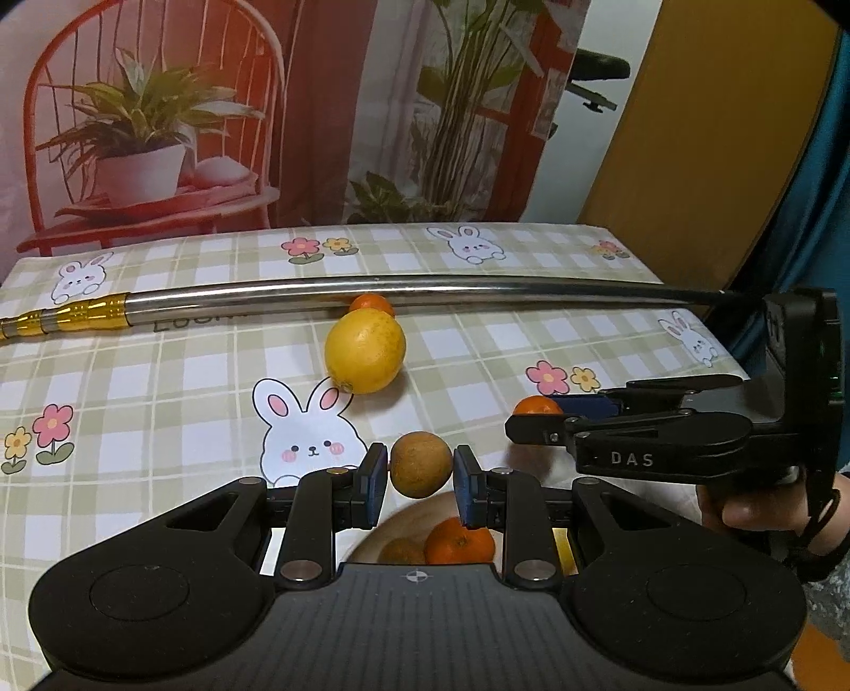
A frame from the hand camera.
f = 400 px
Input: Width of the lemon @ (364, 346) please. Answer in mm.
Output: approx. 59 mm
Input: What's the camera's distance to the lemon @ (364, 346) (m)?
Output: approx. 0.26 m
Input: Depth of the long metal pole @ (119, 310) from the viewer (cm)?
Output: approx. 26 cm
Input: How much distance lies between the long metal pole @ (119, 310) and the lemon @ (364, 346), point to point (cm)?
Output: approx. 22 cm
